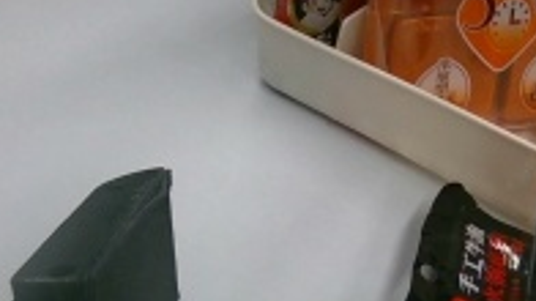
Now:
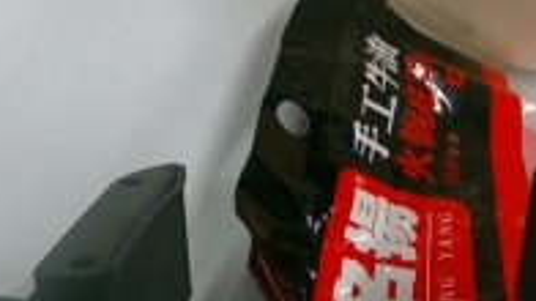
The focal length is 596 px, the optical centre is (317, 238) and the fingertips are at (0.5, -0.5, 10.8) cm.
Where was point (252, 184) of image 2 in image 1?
out of view
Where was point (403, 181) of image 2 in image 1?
out of view
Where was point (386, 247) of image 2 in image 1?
out of view
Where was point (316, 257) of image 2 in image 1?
out of view
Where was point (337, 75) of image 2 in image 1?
[450, 248]
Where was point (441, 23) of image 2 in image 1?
[512, 215]
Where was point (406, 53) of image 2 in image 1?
[489, 233]
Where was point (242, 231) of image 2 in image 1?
out of view
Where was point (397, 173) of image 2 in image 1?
[483, 300]
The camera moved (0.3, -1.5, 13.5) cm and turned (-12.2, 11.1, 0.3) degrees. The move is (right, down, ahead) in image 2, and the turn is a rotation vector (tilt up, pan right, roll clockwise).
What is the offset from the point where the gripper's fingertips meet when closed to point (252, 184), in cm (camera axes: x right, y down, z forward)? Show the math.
Same point in image 1: out of view, so can't triangulate
Depth by eye: about 11.3 cm
Right of the camera = (x - centre x) * depth / focal length = (252 - 317) * 11.3 / 596 = -1.2 cm
Down from the camera = (y - centre y) * depth / focal length = (184 - 238) * 11.3 / 596 = -1.0 cm
From the fingertips = (right, down, depth) - fingertips = (-1.2, -1.0, 11.3) - (0.5, -0.5, 10.8) = (-1.7, -0.5, 0.5) cm
Between the fingers? maybe
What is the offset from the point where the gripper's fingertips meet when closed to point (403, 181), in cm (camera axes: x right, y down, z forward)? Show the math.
Same point in image 1: out of view, so can't triangulate
Depth by eye: about 13.7 cm
Right of the camera = (x - centre x) * depth / focal length = (403 - 317) * 13.7 / 596 = 2.0 cm
Down from the camera = (y - centre y) * depth / focal length = (181 - 238) * 13.7 / 596 = -1.3 cm
From the fingertips = (right, down, depth) - fingertips = (2.0, -1.3, 13.7) - (0.5, -0.5, 10.8) = (1.5, -0.8, 2.9) cm
Between the fingers? no
